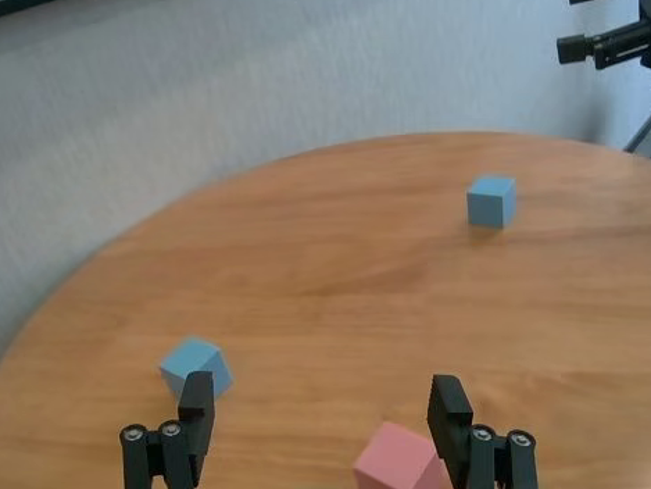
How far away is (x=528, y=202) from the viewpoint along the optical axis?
48.1cm

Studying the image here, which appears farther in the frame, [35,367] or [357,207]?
[357,207]

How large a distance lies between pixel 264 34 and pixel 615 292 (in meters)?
0.513

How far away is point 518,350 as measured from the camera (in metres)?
0.340

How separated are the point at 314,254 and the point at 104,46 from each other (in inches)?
12.03

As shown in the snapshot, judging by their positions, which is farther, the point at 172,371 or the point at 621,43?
the point at 621,43

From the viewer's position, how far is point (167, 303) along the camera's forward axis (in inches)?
18.05

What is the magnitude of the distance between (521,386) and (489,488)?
203mm

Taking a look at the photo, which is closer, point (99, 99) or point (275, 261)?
point (275, 261)

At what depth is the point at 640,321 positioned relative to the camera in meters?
0.342

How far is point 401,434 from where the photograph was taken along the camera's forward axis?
0.871 feet

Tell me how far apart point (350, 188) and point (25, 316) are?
14.02 inches

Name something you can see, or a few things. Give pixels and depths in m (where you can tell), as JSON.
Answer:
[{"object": "pink block", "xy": [401, 461], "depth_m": 0.253}, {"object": "blue block", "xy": [195, 366]}]

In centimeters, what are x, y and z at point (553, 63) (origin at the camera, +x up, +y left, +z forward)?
(44.7, -56.0, 138.5)

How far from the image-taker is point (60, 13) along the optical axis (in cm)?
49.9

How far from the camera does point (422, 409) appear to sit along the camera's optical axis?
0.314 meters

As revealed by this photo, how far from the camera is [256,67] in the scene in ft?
2.263

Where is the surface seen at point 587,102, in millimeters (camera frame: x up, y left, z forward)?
(413, -759, 1634)
